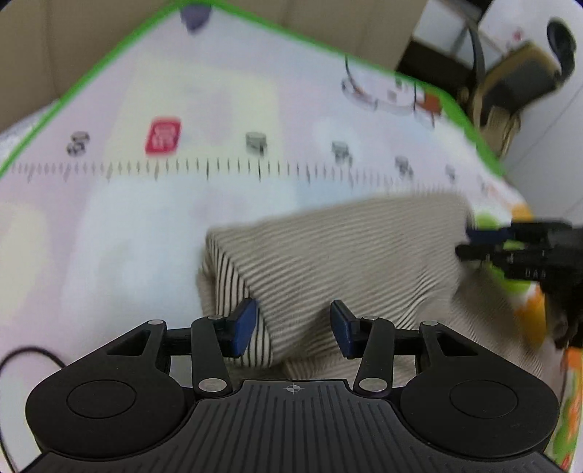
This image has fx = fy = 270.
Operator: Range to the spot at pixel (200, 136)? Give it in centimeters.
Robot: 25.7 cm
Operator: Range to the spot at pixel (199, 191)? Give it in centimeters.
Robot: 22.5 cm
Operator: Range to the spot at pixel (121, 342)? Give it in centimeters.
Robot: 7.3 cm
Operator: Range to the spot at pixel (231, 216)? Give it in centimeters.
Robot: 22.2 cm
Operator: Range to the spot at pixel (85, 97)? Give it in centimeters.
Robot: 22.0 cm
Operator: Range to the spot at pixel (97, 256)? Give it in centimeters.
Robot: 17.0 cm
